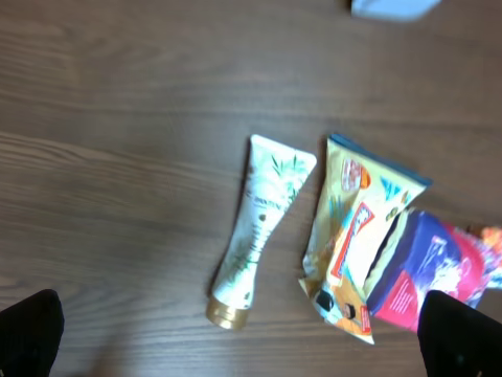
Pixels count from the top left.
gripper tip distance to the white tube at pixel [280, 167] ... 0.297m
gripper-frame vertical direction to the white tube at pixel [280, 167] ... down
